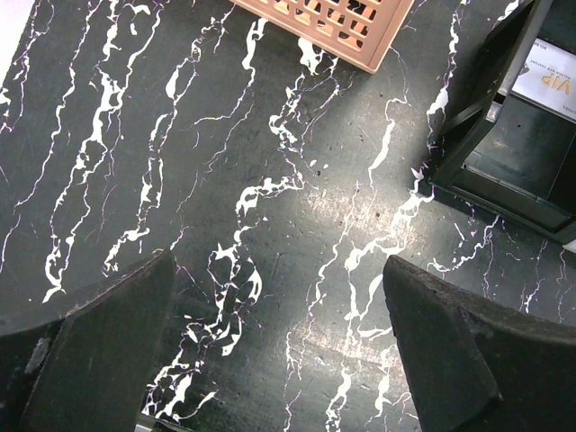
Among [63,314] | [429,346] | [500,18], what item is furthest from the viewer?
[500,18]

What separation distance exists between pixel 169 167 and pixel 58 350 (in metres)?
0.26

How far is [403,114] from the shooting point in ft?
1.03

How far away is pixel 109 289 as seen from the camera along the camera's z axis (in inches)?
3.96

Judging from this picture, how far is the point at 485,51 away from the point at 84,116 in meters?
0.37

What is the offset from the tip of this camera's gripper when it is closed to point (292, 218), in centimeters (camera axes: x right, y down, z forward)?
(1.2, -1.9, 16.1)

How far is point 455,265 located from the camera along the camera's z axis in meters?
0.31

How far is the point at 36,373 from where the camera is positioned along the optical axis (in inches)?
2.62

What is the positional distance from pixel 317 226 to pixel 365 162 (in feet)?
0.23

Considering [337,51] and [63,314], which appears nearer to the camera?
[63,314]

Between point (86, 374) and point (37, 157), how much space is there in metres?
0.30

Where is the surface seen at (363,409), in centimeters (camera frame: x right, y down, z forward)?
(7.0, 16.4, 30.0)

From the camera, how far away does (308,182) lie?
312 millimetres

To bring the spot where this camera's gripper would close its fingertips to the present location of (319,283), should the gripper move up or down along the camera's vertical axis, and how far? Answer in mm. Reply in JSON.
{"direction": "down", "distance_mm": 38}

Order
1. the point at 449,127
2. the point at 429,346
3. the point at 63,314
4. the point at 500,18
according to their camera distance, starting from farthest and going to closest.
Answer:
the point at 500,18, the point at 449,127, the point at 429,346, the point at 63,314

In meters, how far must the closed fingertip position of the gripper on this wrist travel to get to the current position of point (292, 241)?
0.16

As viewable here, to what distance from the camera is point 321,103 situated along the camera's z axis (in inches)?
12.45

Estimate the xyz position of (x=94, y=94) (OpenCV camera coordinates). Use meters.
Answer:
(-0.171, -0.112, 0.318)

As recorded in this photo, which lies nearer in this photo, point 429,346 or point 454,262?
point 429,346

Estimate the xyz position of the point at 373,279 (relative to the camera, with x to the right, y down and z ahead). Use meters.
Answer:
(0.080, 0.053, 0.307)

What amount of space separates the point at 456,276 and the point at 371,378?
11.5 cm

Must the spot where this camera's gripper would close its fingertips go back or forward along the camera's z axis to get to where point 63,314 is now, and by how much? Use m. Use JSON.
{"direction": "back", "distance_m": 0.068}

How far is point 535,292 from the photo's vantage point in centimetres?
30.5

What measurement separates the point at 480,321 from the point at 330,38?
0.29 m

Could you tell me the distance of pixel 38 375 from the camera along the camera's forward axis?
6.7 centimetres

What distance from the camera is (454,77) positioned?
1.040 ft
